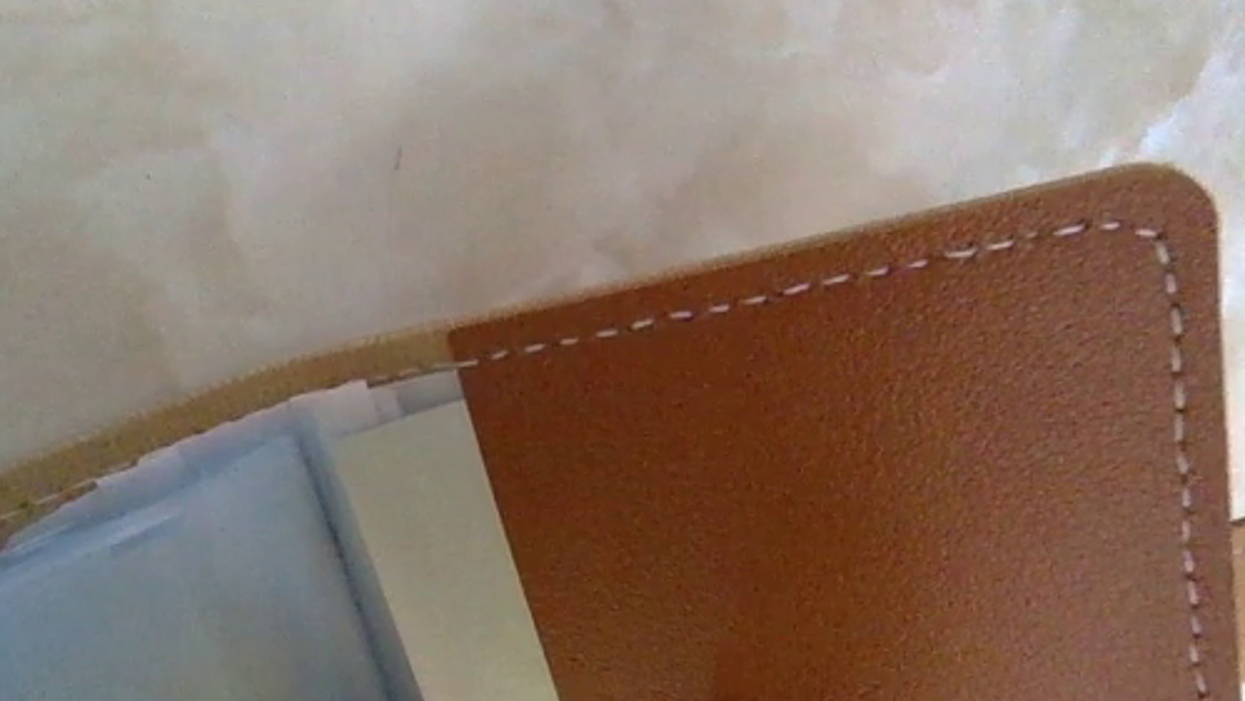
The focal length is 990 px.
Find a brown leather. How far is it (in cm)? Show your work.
Position in the image: (876, 490)
Edges: (559, 691), (1225, 534)
Span in the image = √((1225 − 559)² + (691 − 534)²) = 684 px
Actual span ≈ 5.8 cm
Depth = focal length × actual span / span in the image = 990 × 5.8 / 684 = 8.4 cm
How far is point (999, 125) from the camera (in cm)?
14.7
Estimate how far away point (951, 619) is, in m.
0.085
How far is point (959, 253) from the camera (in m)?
0.074
